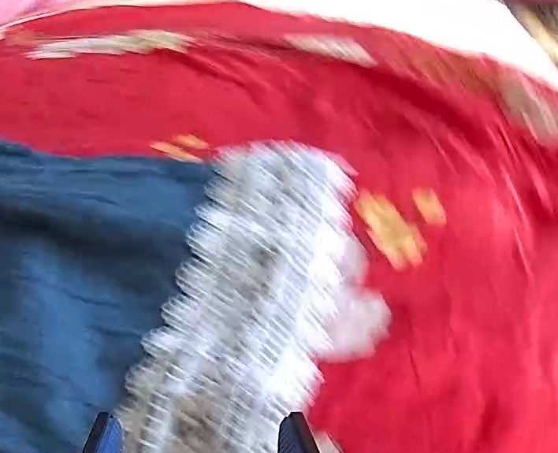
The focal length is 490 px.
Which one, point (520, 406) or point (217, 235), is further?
point (217, 235)

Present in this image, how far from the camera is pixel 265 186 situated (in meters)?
0.252

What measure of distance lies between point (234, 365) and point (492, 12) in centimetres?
113.5

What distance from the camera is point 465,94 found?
1.380ft

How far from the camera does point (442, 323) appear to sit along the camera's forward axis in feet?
0.718

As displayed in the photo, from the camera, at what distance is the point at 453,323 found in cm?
21.9

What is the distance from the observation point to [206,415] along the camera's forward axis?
169mm

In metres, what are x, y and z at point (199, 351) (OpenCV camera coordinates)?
(-0.032, 0.051, 0.193)

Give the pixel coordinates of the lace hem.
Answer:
(243, 313)

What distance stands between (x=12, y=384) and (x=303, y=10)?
72.3cm

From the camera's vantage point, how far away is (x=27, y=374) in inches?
6.98

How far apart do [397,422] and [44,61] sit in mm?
540

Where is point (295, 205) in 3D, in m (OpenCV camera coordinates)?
(0.009, -0.011, 0.245)

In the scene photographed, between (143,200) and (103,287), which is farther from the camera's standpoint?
(143,200)

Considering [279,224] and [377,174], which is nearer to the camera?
[279,224]

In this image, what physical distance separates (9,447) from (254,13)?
68.1 centimetres

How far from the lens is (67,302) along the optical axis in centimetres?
20.5

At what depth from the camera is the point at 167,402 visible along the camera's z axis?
174 mm
